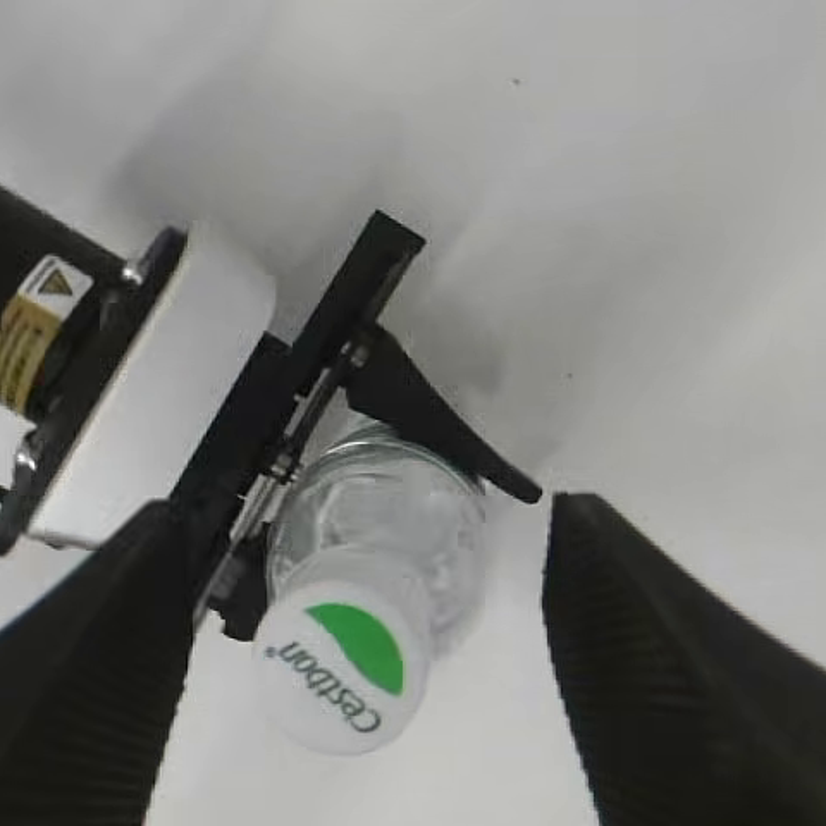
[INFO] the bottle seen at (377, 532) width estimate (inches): 2.0
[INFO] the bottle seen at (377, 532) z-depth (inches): 7.8
